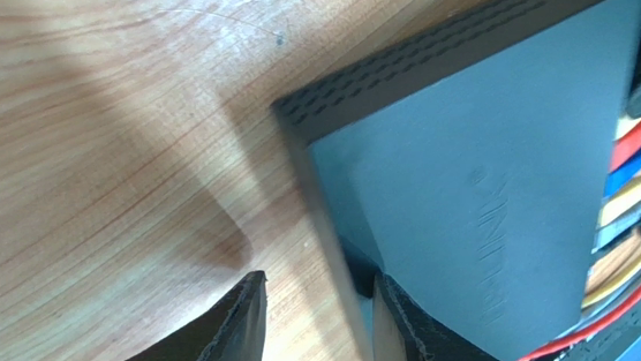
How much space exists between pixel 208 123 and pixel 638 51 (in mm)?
131

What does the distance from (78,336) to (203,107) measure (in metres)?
0.071

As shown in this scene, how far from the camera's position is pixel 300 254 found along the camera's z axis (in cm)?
16.3

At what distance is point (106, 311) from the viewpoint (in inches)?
5.21

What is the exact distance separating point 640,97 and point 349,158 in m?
0.107

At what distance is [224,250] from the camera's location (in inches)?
5.71

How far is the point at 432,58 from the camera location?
12.9 centimetres

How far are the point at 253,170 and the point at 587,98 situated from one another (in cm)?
9.7

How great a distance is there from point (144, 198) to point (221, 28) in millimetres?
45

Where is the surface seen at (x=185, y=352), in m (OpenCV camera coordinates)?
(-0.023, 0.030, 0.084)

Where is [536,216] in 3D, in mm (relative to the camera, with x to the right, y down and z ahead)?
(71, 12, 162)

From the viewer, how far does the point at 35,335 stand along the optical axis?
12.4 centimetres

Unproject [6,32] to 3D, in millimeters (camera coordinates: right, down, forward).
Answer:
(-58, -27, 93)

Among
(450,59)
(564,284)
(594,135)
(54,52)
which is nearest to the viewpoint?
(54,52)

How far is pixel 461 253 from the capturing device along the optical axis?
0.156 m

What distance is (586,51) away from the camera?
13.4 cm

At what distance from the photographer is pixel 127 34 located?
0.343 feet

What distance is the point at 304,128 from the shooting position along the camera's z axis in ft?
0.388

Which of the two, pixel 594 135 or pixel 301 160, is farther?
pixel 594 135

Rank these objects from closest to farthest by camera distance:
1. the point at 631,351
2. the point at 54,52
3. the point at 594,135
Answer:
the point at 54,52 → the point at 594,135 → the point at 631,351

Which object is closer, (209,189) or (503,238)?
(209,189)

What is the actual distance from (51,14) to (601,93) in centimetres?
14.1

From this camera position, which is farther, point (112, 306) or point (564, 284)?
point (564, 284)
